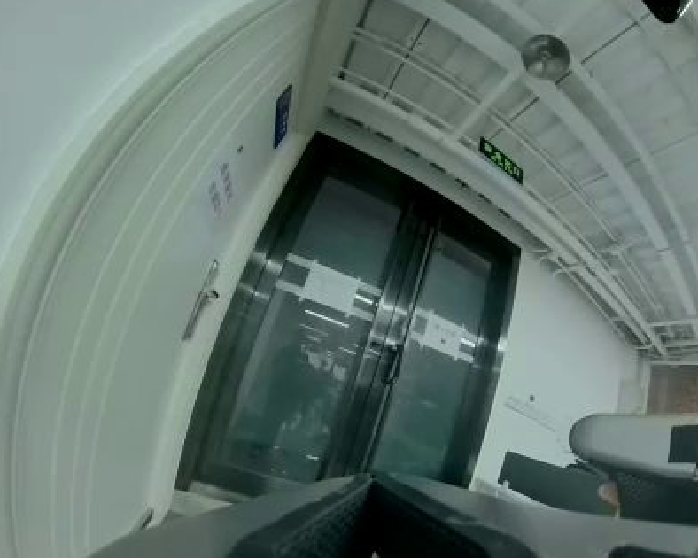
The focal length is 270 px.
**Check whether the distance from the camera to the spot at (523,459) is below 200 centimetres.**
yes

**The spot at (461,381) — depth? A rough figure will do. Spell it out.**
one hundred seventy-three centimetres

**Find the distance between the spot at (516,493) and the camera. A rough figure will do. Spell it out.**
one hundred ten centimetres

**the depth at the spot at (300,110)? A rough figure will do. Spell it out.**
one hundred twenty-eight centimetres

